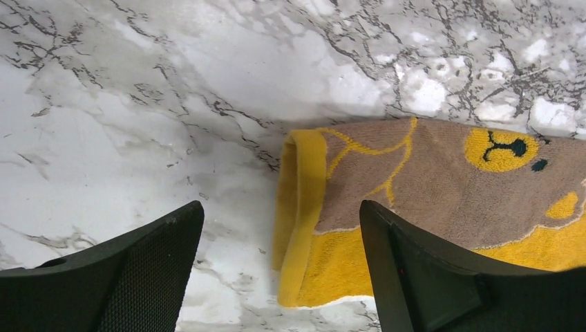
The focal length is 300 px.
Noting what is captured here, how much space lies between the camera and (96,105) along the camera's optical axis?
0.153 metres

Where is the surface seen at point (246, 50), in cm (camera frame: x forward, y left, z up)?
(15.3, 2.5, 6.1)

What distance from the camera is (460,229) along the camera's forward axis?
0.670ft

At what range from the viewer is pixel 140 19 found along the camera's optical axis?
0.142 meters

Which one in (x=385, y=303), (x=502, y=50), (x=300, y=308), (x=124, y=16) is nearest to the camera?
(x=385, y=303)

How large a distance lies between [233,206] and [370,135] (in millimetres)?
91

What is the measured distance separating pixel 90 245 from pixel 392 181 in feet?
0.615

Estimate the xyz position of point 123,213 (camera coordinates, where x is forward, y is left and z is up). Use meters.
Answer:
(0.176, 0.102, -0.026)

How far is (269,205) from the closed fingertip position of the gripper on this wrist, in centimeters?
3.9

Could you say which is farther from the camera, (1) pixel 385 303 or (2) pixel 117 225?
(2) pixel 117 225

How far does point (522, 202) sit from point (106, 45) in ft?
0.877

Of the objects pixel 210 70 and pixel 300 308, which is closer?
pixel 210 70

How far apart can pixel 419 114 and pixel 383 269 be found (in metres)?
0.104

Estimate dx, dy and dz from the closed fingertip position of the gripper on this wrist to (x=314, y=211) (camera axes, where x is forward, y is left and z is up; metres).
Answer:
(0.012, -0.017, -0.004)

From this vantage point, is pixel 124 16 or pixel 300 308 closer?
pixel 124 16

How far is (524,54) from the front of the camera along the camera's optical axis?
0.173 metres

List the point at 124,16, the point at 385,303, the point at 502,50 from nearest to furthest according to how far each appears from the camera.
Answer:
1. the point at 385,303
2. the point at 124,16
3. the point at 502,50

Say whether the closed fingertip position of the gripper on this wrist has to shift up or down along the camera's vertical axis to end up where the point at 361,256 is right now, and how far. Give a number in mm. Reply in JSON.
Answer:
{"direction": "down", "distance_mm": 38}

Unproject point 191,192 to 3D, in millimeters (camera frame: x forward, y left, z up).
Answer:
(177, 62, -13)

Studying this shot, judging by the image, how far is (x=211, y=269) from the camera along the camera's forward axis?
198 mm

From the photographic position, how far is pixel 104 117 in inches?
6.13

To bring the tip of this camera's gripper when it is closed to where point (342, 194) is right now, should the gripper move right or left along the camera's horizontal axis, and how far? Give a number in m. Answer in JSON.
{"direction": "right", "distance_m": 0.034}

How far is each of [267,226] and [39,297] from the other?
5.59 inches

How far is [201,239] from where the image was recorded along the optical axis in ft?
0.621

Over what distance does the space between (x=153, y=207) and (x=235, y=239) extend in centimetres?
5.4

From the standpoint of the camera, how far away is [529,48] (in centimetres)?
17.2

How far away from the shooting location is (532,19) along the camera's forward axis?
0.546 ft
